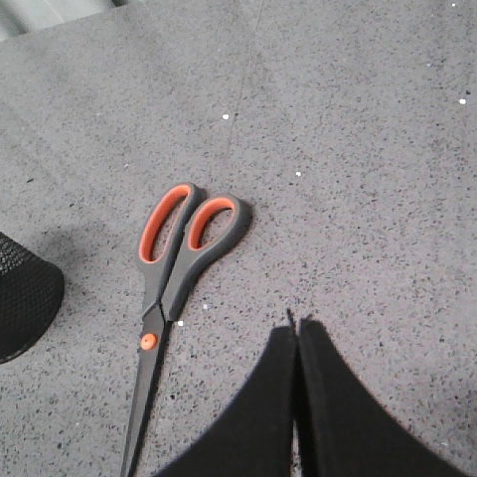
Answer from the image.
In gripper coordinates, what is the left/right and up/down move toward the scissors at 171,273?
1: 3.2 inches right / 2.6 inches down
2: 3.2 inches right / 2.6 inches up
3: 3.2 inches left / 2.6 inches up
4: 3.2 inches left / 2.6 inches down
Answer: 4
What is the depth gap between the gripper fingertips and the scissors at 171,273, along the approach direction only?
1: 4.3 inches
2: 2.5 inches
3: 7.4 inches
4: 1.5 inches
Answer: 3
